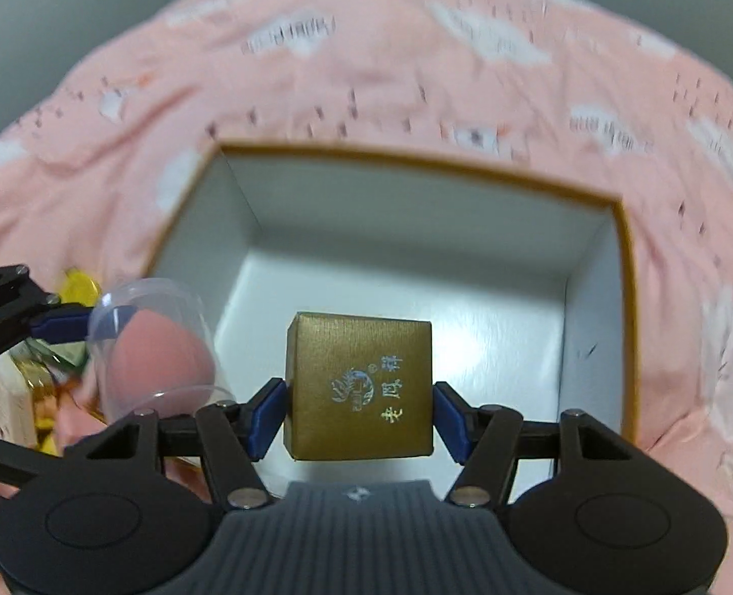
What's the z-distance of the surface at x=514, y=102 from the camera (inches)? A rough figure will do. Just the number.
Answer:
17
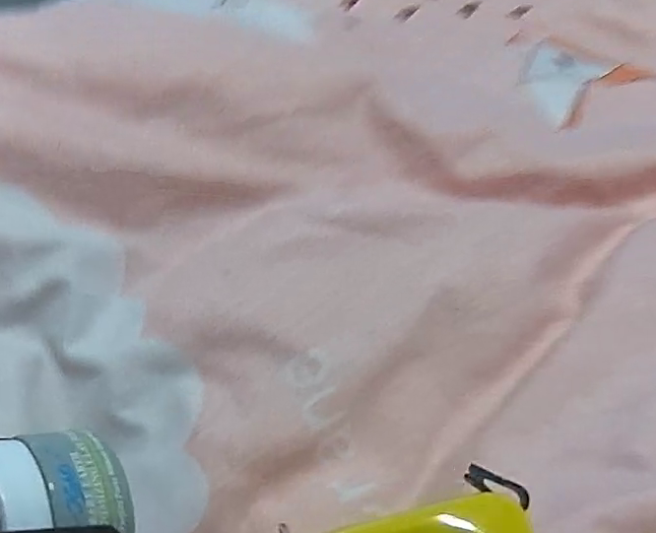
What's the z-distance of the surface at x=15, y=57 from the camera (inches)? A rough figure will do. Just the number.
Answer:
12
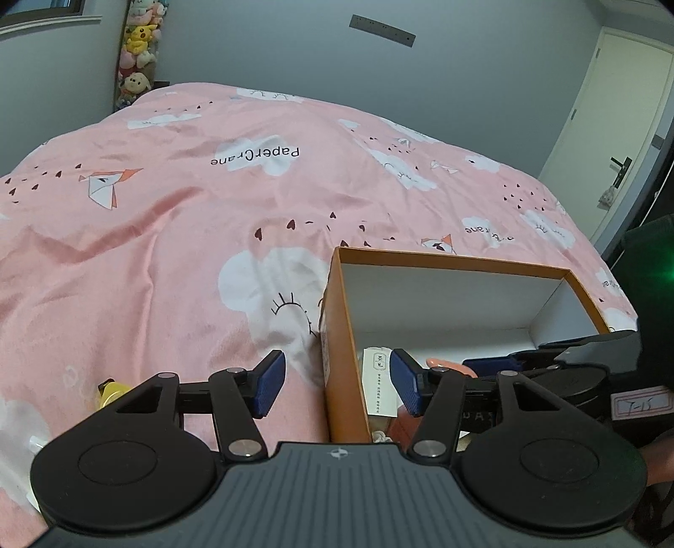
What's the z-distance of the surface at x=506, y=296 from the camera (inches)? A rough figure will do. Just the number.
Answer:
13
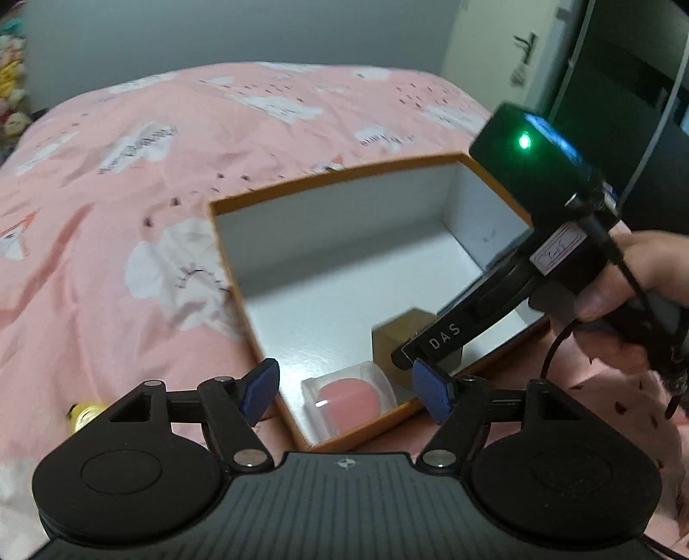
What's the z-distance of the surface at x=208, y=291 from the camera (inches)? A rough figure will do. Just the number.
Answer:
12
